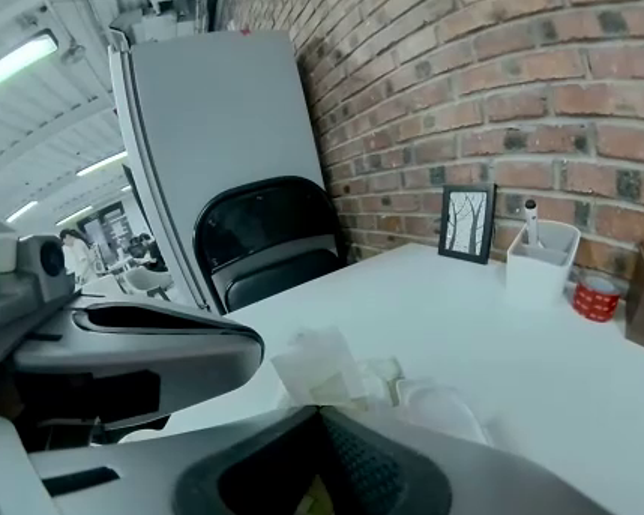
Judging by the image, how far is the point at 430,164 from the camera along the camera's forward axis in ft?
1.579

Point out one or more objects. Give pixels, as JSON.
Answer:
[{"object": "pack", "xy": [322, 362]}]

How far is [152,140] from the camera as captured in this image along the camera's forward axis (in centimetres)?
51.7

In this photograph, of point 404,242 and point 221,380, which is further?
point 404,242

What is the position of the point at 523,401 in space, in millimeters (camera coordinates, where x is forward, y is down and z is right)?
(130, 116, 175)

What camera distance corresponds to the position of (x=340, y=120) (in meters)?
0.695

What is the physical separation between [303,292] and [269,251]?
0.889ft

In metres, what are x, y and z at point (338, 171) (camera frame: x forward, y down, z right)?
(0.797, -0.303, 0.057)

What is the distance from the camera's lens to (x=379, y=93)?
529 mm

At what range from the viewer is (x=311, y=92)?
2.500ft

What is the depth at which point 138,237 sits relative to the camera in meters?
3.548

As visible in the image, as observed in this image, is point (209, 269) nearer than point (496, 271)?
No

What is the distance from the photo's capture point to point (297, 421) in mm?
82

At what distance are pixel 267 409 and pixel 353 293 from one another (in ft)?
0.813

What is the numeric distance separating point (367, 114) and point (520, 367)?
0.660 metres

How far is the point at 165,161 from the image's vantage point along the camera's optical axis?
1.782ft

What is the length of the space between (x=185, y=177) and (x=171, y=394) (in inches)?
25.76

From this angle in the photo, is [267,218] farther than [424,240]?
Yes
